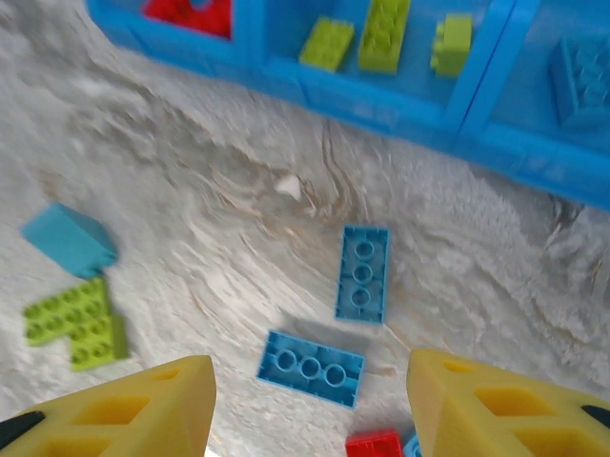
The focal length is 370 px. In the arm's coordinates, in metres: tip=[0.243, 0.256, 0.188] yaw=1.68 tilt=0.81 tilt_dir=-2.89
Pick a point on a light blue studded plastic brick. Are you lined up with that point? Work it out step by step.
Light blue studded plastic brick: pixel (363, 268)
Spot straight below the gripper: (345, 368)
Gap right in the picture ~ 0.015 m
Gap up in the picture ~ 0.062 m
Picture right, in the arm's axes = (cos(yaw), sin(yaw)) = (cos(1.68), sin(1.68)) = (-0.109, 0.994)
Picture up, in the arm's axes = (-sin(yaw), cos(yaw)) = (-0.994, -0.109)
Move = gap right * picture right + gap up * picture up = 0.015 * (-0.109, 0.994) + 0.062 * (-0.994, -0.109) = (-0.063, 0.008) m
Goal = tip + move = (0.243, 0.256) + (-0.063, 0.008) = (0.180, 0.264) m
Length of the move = sqrt((-0.063)**2 + 0.008**2) = 0.064 m
Lined up (within 0.02 m)? 0.064 >= 0.02, so no
